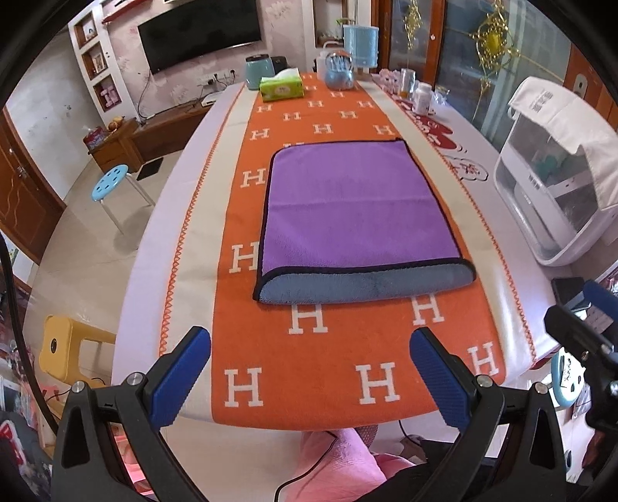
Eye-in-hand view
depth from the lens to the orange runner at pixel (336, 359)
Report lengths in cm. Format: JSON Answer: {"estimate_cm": 24.9}
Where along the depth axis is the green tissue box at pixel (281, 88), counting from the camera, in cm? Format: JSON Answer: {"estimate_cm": 58.9}
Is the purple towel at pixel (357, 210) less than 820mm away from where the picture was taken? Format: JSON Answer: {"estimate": true}
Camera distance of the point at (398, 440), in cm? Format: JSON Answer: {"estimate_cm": 70.9}
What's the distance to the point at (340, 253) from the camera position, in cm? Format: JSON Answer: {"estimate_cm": 31.6}
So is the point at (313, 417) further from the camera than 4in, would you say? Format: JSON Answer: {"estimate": true}
